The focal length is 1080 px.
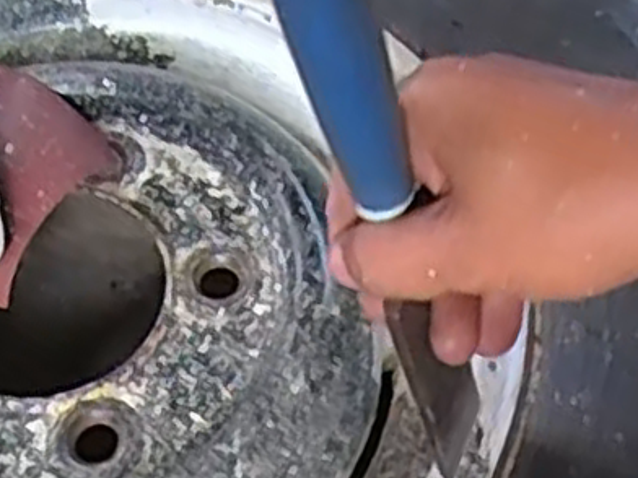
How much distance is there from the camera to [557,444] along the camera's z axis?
42.7 cm

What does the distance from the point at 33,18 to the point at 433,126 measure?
1.265 ft

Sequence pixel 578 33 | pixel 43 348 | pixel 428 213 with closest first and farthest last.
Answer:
pixel 428 213 < pixel 578 33 < pixel 43 348

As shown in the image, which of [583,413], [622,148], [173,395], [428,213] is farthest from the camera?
[173,395]

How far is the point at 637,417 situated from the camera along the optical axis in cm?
42.0

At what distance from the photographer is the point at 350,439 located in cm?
47.9

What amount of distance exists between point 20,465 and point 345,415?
142mm

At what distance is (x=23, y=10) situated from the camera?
61.4cm

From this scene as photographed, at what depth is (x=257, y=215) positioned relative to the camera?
533 mm

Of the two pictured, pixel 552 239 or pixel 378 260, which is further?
pixel 378 260

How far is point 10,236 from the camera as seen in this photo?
49.0 centimetres

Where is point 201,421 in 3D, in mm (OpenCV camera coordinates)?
(-52, 80, 472)

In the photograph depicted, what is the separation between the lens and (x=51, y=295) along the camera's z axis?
68.3 cm

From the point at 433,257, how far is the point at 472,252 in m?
0.013

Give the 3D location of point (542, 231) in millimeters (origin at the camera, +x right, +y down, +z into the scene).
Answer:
(59, -2, 286)

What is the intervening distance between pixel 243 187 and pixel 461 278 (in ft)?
0.831

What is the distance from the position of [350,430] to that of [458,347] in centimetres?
13.9

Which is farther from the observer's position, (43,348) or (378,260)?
(43,348)

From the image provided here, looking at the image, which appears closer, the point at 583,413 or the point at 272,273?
the point at 583,413

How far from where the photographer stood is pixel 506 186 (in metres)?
0.288

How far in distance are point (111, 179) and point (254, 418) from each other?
15.8cm

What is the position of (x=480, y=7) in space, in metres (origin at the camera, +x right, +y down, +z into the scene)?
(0.081, -0.116, 0.544)

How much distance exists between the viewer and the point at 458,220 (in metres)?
0.300
